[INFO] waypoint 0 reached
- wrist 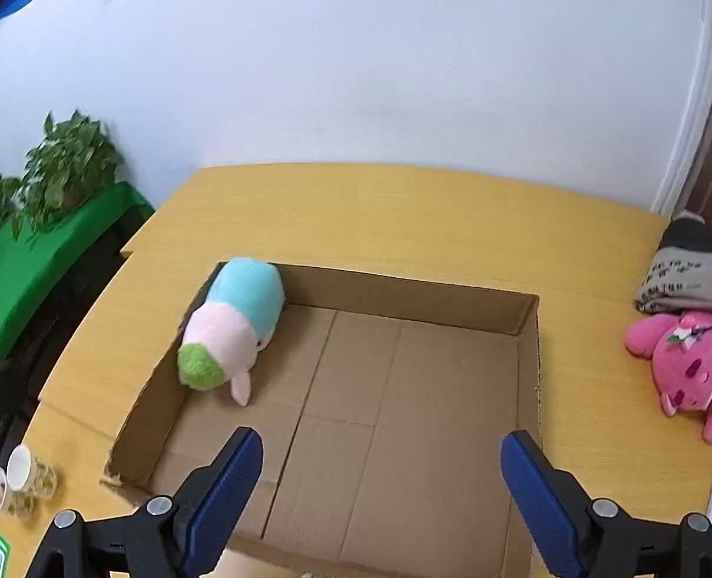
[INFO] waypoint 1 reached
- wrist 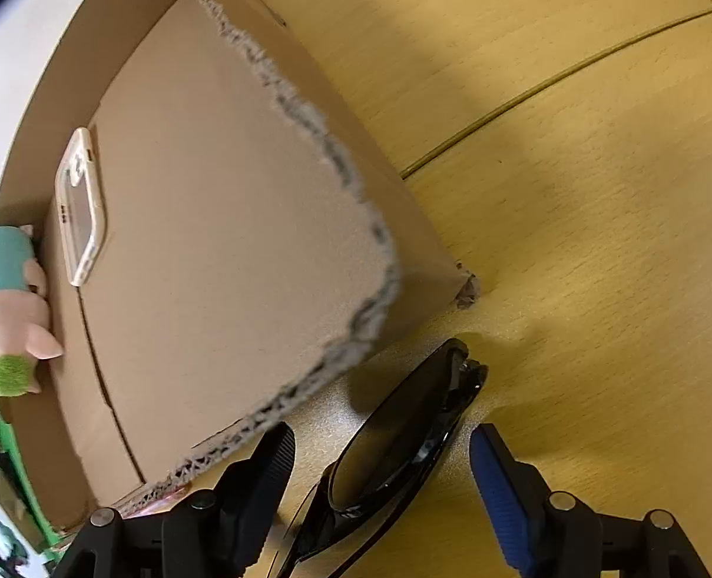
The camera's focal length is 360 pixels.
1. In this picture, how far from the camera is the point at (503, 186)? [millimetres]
111
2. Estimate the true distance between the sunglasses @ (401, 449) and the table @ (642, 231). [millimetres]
110
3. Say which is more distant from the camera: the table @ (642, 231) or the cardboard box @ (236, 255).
cardboard box
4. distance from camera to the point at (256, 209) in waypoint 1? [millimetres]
150
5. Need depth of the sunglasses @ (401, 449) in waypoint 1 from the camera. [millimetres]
111
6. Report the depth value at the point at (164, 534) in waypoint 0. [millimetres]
62
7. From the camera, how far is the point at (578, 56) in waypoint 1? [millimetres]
96
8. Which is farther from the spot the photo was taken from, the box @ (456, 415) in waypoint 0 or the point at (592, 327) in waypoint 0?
point at (592, 327) in waypoint 0
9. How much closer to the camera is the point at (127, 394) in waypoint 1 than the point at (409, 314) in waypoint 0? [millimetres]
295
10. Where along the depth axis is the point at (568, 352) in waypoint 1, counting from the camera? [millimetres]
101
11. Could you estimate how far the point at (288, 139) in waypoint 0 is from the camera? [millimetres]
897
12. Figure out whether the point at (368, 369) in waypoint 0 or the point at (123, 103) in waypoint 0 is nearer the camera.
point at (368, 369) in waypoint 0
